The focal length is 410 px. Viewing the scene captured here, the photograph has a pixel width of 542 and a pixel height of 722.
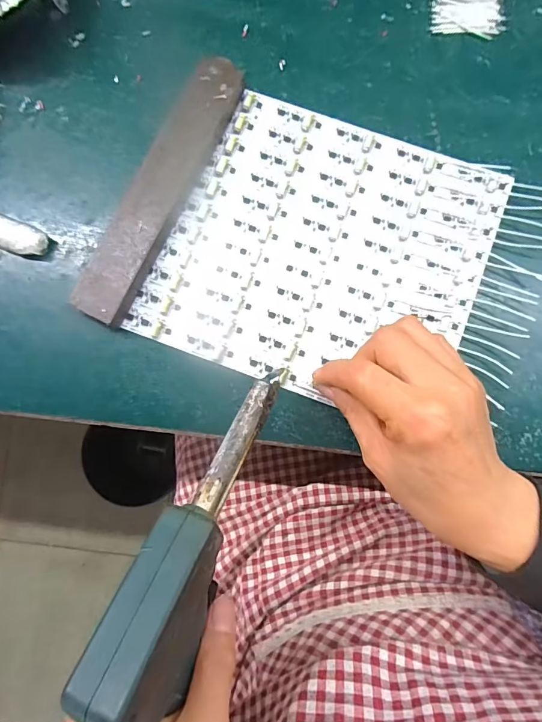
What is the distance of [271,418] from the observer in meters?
0.284

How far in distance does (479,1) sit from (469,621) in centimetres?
45.1

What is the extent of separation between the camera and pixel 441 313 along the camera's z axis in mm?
286

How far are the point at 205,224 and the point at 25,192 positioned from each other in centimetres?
13.1

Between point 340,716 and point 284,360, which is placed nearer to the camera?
point 340,716

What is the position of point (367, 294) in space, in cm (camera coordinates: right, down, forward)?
(6.7, -4.7, 29.0)

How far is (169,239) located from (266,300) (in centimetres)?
8.2

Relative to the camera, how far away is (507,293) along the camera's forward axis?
11.34 inches

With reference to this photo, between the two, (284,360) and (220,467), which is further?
(284,360)

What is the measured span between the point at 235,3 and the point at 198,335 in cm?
25.4

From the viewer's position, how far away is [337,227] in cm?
29.5

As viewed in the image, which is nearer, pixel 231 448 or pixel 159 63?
pixel 231 448

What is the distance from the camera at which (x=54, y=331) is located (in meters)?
0.288

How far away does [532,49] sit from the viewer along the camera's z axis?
0.311 m

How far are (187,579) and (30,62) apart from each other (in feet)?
1.230

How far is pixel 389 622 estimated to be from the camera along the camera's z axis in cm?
29.0

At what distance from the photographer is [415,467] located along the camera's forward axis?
20.6cm

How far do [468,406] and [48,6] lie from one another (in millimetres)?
404

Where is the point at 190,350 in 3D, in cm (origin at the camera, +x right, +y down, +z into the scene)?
(-5.6, -0.7, 28.7)

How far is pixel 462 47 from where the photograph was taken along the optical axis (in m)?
0.312

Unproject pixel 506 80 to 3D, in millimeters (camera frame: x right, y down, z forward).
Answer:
(175, -209, 308)
